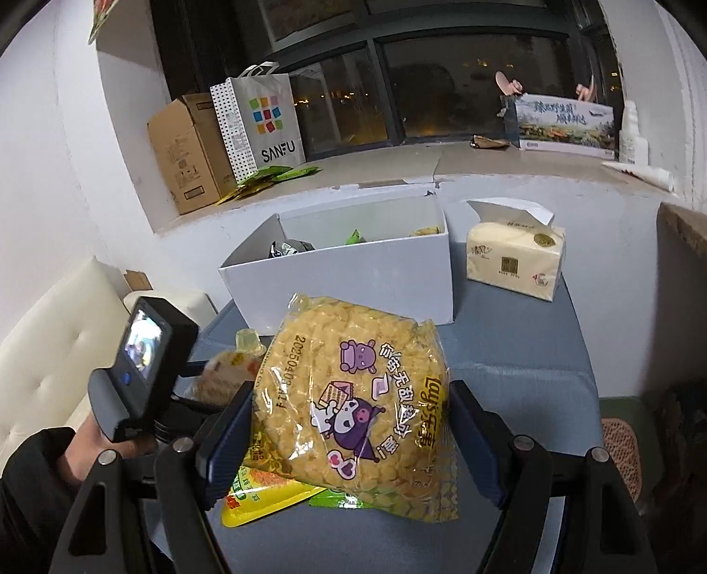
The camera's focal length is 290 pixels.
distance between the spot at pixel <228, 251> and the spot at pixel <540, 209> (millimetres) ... 722
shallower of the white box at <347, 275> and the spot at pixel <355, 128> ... white box at <347, 275>
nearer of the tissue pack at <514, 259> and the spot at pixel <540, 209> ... spot at pixel <540, 209>
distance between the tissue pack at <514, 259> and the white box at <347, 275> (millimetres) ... 214
